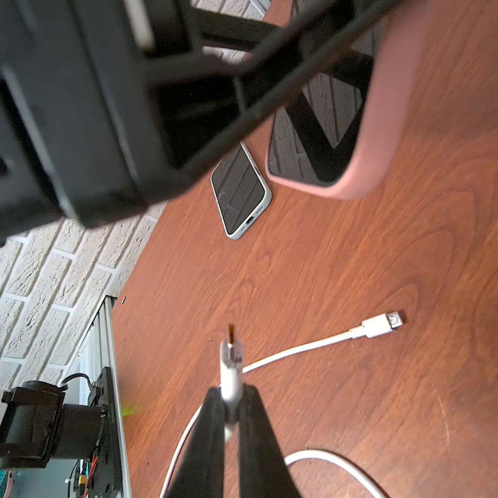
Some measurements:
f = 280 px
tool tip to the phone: 29.3 cm.
